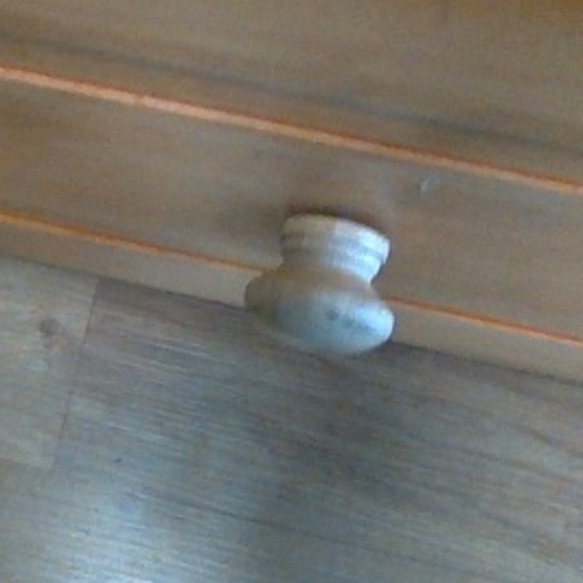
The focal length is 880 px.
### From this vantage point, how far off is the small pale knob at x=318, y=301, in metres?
0.138 metres.

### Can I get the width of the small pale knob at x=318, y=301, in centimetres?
2.0 centimetres.

